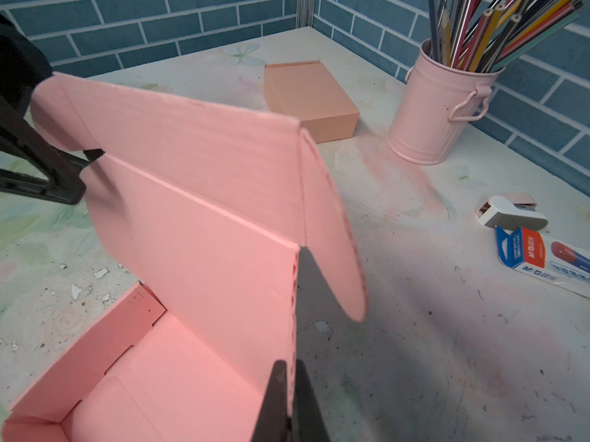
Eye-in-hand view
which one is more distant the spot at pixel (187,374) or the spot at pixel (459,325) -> The spot at pixel (459,325)
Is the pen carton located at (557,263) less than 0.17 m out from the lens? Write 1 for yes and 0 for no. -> 0
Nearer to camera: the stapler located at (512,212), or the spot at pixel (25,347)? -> The spot at pixel (25,347)
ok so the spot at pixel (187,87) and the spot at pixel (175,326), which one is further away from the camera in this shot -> The spot at pixel (187,87)
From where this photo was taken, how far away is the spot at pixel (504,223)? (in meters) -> Roughly 0.301 m
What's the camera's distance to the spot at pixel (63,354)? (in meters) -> Roughly 0.163 m
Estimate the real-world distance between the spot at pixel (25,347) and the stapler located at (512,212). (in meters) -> Roughly 0.500 m
